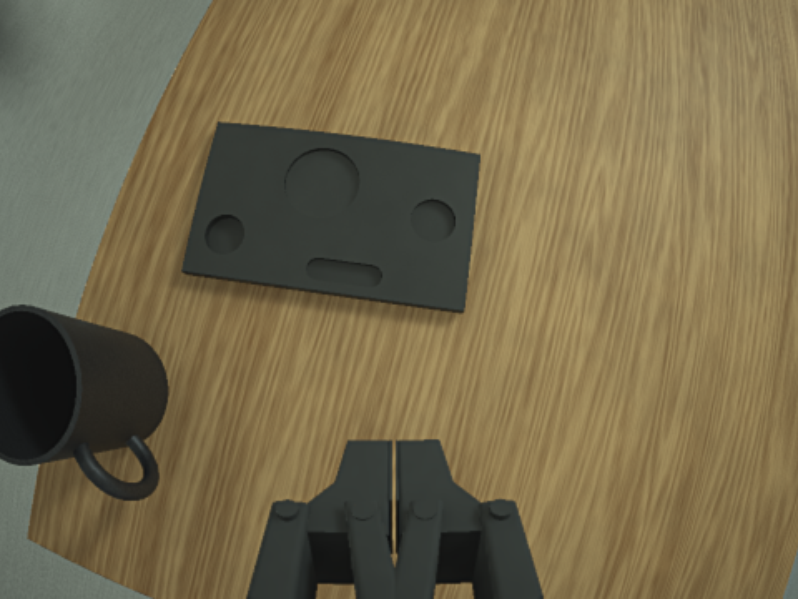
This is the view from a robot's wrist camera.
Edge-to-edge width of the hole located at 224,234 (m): 0.027 metres
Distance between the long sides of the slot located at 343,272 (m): 0.014 metres
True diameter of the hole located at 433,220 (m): 0.029 metres
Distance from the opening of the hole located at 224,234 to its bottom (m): 0.008 metres
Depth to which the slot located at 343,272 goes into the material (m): 0.005 metres
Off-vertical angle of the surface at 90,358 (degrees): 0 deg
